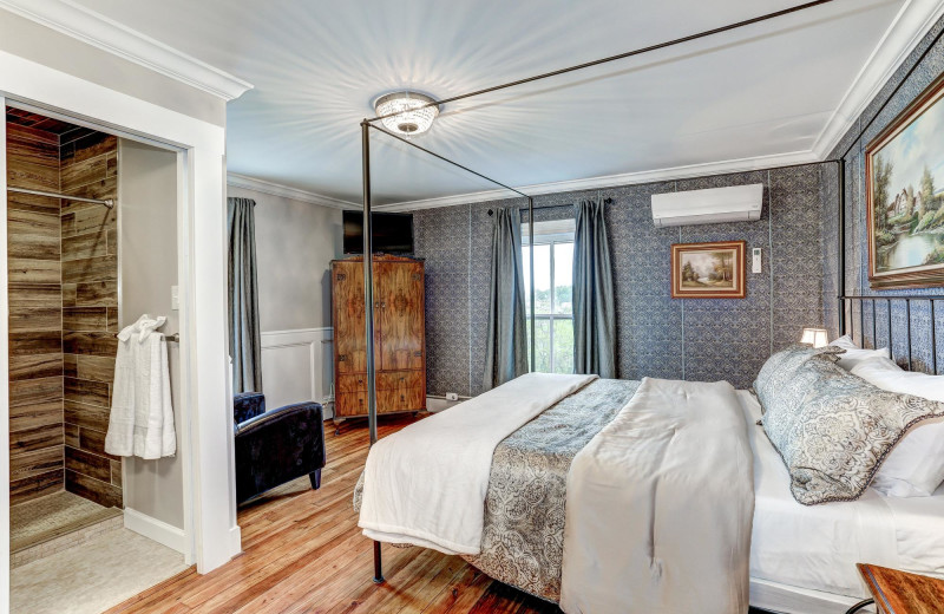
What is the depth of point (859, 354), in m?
2.29
